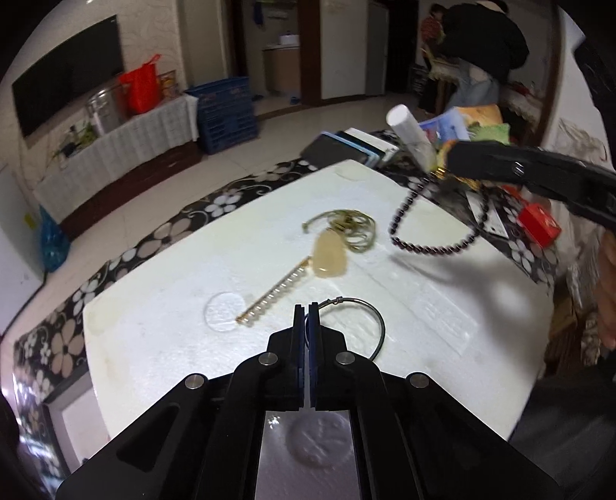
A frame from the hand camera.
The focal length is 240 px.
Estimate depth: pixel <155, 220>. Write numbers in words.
one hundred four centimetres

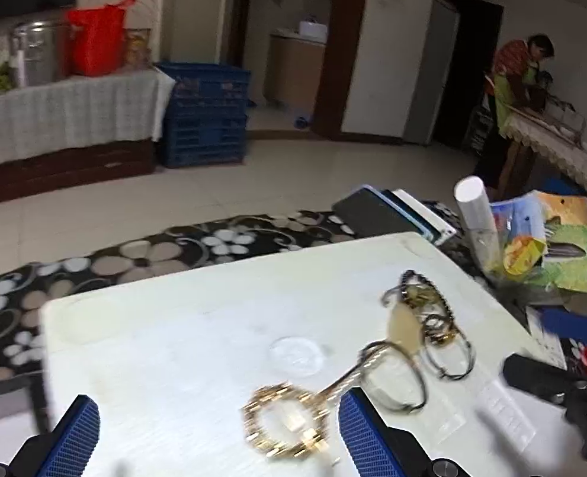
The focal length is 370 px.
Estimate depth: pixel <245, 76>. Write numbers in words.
one hundred sixty-eight centimetres

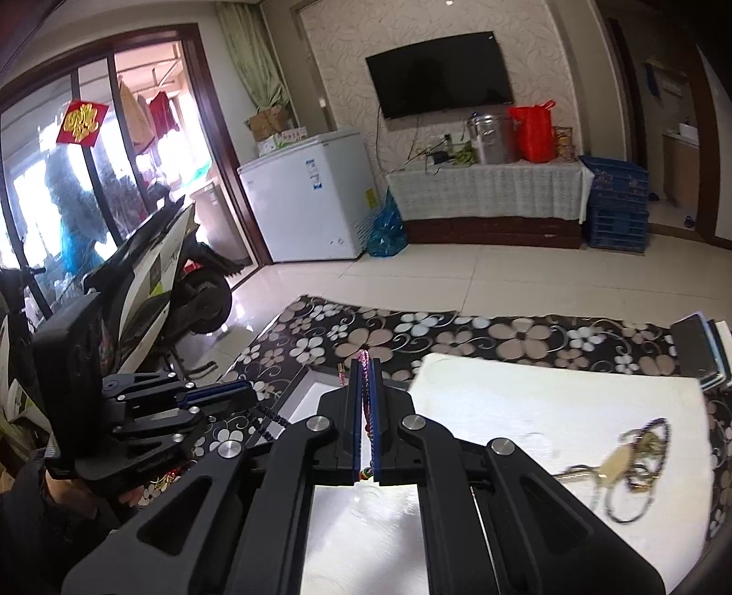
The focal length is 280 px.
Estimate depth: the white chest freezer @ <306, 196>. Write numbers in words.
one hundred sixty-eight centimetres

